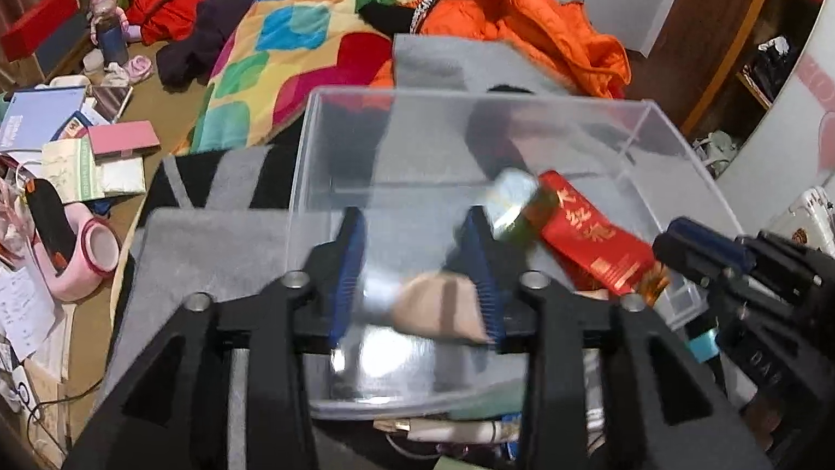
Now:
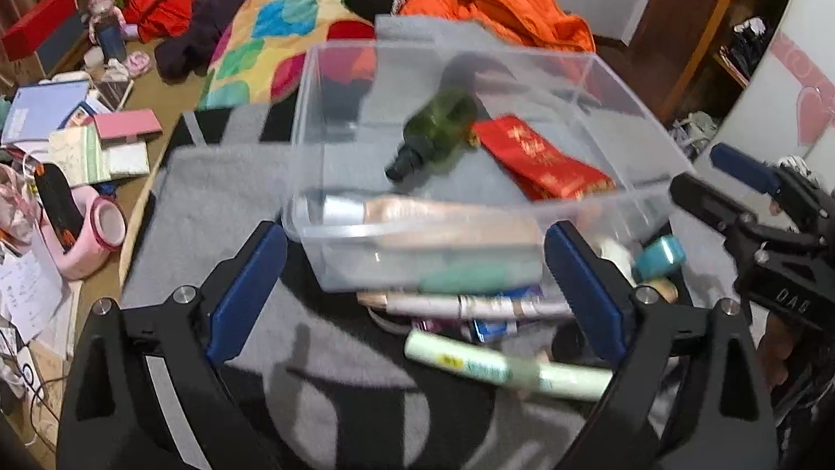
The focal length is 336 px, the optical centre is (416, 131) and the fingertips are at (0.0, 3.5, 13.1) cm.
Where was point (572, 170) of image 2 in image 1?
[625, 251]
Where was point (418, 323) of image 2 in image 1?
[444, 449]
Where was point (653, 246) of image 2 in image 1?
[700, 338]
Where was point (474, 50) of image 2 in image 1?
[508, 83]
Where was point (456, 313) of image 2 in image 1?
[488, 440]
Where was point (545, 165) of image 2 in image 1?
[593, 241]
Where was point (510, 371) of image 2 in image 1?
out of view
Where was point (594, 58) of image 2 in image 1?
[652, 106]
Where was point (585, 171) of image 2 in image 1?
[639, 252]
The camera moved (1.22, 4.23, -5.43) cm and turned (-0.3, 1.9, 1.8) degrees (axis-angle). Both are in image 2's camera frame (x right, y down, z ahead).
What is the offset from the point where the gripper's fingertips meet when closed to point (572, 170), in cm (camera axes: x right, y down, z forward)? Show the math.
In image 1: (625, 251)
Lens distortion: too large to triangulate
Depth by eye ≈ 24.0 cm
Right of the camera ≈ 12.1 cm
Down from the camera ≈ 3.1 cm
Offset = (right, down, depth) - fingertips = (12.1, 3.1, 24.0) - (0.0, 3.5, 13.1) = (12.1, -0.4, 10.9) cm
Would the fingertips close on that exact spot? no
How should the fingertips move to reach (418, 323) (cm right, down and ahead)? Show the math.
In image 1: (444, 449)
Lens distortion: too large to triangulate
Depth by eye ≈ 15.9 cm
Right of the camera ≈ 0.1 cm
Down from the camera ≈ 10.3 cm
Offset = (right, down, depth) - fingertips = (0.1, 10.3, 15.9) - (0.0, 3.5, 13.1) = (0.1, 6.8, 2.8) cm
Would the fingertips close on that exact spot? no
